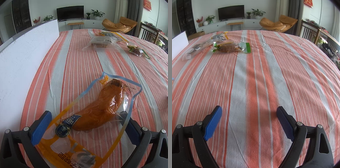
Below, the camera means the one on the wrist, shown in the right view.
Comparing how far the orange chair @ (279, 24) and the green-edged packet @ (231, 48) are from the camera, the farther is the orange chair.
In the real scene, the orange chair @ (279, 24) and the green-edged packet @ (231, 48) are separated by 157.2 centimeters, point to point.
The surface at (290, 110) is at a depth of 12.0 centimeters.
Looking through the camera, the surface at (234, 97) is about 12.9 centimeters away.
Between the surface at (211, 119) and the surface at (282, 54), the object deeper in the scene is the surface at (282, 54).
